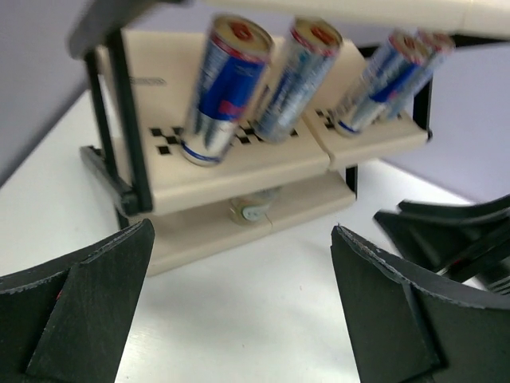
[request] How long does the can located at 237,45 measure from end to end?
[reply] The actual length of the can located at 237,45 is close to 5.1 in.
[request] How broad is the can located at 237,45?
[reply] The physical width of the can located at 237,45 comes out to 1.7 in.
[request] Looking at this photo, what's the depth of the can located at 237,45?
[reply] The picture puts the can located at 237,45 at a depth of 8.5 in.
